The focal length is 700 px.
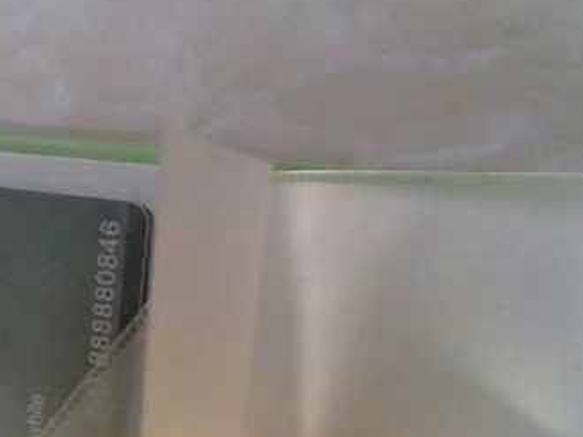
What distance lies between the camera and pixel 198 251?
9.2 cm

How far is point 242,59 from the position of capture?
0.10 m

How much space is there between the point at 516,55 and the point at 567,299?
0.03 metres

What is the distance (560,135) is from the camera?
0.10 m

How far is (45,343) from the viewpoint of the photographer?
96 mm

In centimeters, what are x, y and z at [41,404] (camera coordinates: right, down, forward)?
(-3.6, 2.6, 9.6)

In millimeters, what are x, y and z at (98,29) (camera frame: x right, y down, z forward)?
(-27, -27, 97)

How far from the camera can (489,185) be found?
0.10 m

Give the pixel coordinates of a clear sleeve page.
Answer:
[208,318]

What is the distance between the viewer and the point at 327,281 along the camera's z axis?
0.303 ft

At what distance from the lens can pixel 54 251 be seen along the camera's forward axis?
96 millimetres

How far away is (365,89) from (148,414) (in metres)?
0.05

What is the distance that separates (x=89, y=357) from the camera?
9.5cm
